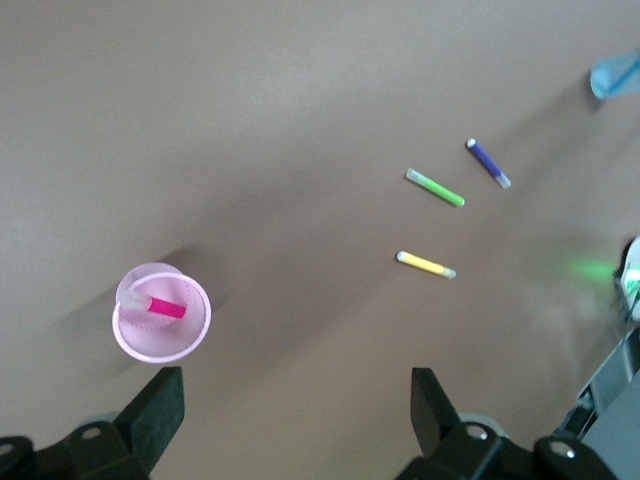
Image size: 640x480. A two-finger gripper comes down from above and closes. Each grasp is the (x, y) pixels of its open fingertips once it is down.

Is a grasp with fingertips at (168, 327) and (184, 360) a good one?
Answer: Yes

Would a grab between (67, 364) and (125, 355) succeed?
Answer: No

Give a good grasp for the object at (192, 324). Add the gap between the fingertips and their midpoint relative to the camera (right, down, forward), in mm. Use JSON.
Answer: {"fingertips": [[152, 325], [152, 371]], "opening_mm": 49, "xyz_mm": [-177, 108, 400]}

